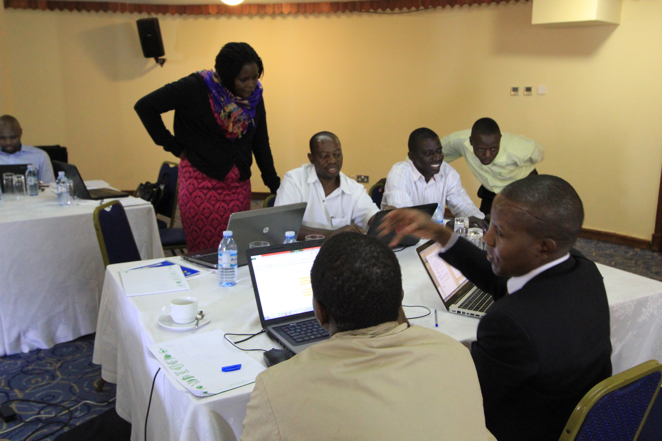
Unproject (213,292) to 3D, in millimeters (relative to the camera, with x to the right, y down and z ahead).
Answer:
(-472, 287, 2115)

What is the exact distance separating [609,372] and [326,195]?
1.94 metres

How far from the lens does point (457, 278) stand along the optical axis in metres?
2.23

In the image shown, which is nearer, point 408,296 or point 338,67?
point 408,296

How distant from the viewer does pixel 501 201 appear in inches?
61.7

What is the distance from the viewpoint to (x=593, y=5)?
5.18m

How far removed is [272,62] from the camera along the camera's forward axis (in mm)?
7484

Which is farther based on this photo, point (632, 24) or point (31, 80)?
point (31, 80)

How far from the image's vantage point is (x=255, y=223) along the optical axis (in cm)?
223

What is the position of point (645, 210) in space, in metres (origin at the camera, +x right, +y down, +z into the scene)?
(3.37, -0.11, 5.66)

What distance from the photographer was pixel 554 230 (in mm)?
1473

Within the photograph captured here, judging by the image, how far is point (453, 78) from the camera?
6691 mm

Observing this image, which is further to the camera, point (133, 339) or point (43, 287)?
point (43, 287)

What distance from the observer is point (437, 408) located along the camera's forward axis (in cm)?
94

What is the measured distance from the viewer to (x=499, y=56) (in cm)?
636

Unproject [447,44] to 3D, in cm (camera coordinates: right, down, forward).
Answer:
(146, -221, 664)

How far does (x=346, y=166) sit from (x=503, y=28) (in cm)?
270

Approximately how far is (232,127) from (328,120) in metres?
4.43

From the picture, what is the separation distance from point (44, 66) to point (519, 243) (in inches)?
298

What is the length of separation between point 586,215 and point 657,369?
4883 millimetres

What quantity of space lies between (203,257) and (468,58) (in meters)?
5.17

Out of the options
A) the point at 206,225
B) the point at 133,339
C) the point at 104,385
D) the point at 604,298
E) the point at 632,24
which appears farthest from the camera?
the point at 632,24

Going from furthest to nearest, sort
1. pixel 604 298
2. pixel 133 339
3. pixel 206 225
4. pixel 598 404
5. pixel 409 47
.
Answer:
pixel 409 47, pixel 206 225, pixel 133 339, pixel 604 298, pixel 598 404
